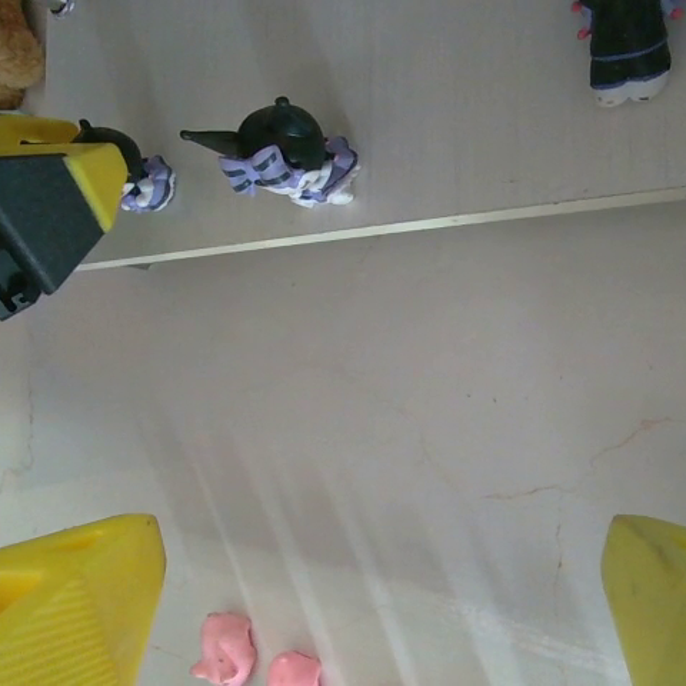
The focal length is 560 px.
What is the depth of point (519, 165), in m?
0.204
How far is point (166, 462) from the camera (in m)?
0.400
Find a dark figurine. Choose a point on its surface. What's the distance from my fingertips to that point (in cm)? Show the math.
Where the fingertips would meet: at (384, 543), depth ≈ 9.4 cm
Dark figurine: at (279, 153), depth ≈ 20.0 cm
Ahead = object depth - fingertip depth = 20.0 - 9.4 = 10.6 cm
Right of the fingertips ≈ -3.6 cm
Down from the fingertips ≈ -10.1 cm
Straight-line distance = sqrt(ahead^2 + right^2 + down^2) = sqrt(10.6^2 + (-3.6)^2 + (-10.1)^2) = 15.1 cm
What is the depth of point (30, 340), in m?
0.499
